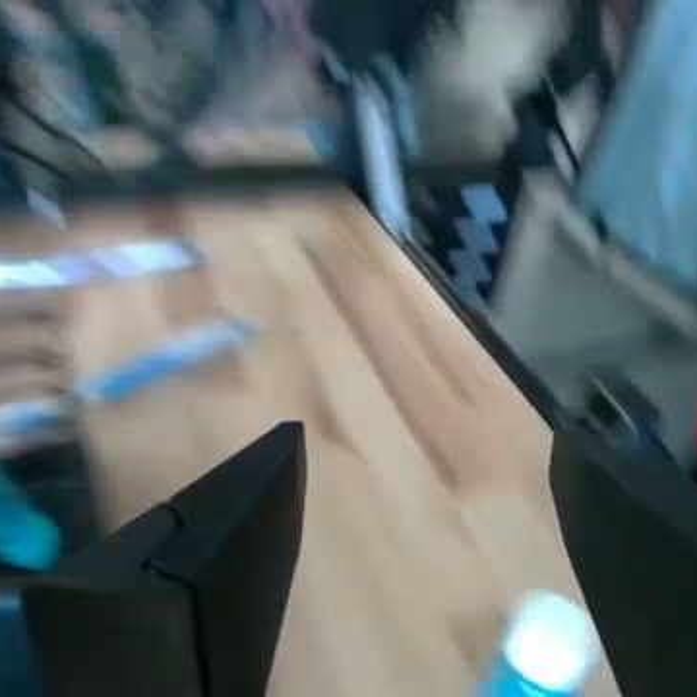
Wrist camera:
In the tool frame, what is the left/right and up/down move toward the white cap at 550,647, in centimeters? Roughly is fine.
5 cm to the right; 11 cm down
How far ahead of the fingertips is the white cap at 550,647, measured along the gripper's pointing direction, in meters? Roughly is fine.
about 0.06 m
